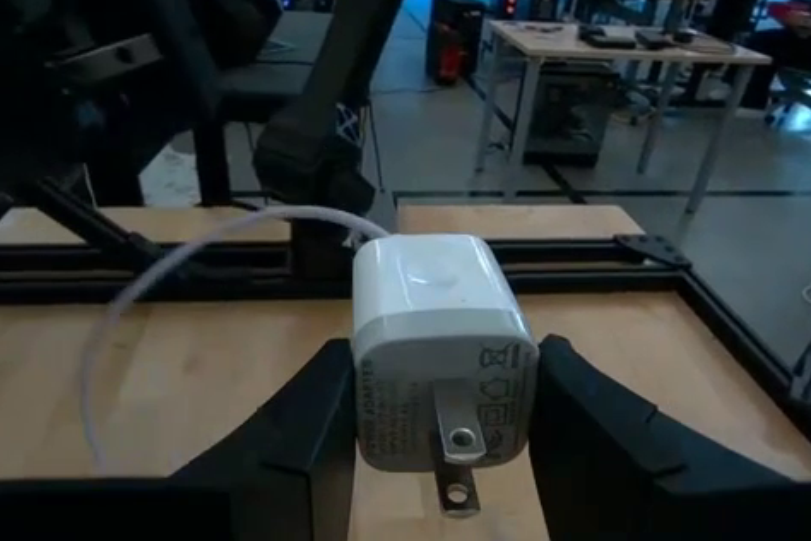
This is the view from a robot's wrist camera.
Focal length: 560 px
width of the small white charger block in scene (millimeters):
31
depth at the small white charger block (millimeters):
90
